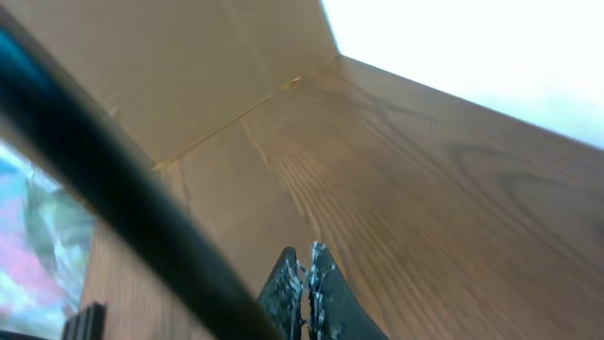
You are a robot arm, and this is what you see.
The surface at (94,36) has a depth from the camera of 25.8 inches.
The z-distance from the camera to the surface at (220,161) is 29.0 inches.
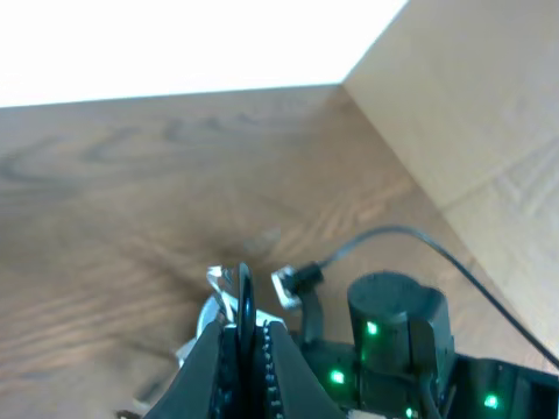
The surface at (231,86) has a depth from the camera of 29.0 inches.
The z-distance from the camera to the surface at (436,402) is 11.3 inches.
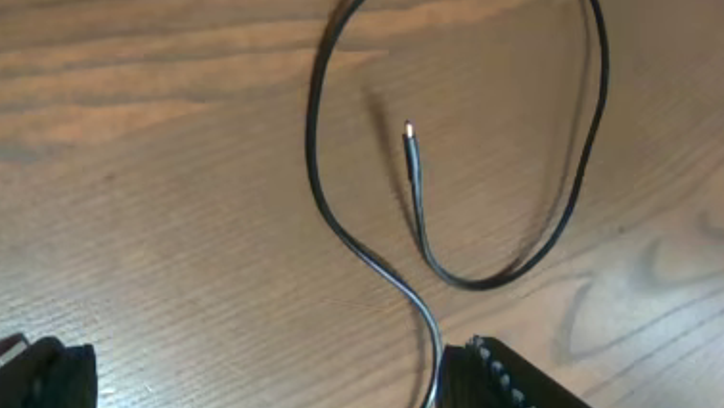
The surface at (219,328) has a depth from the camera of 11.5 inches.
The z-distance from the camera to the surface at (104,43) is 10.0 inches.
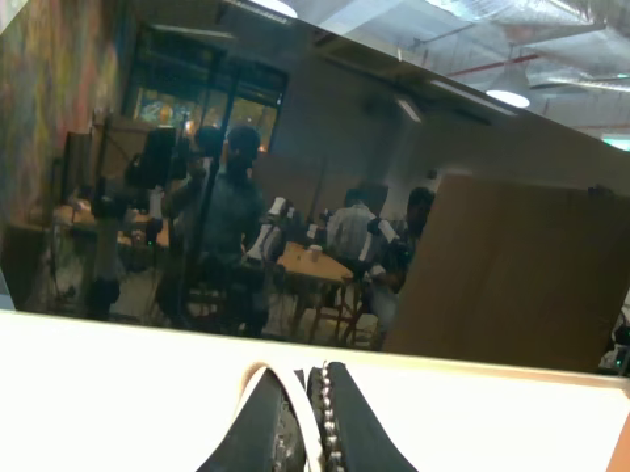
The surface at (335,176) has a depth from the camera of 24.7 inches.
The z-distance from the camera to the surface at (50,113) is 19.2 inches.
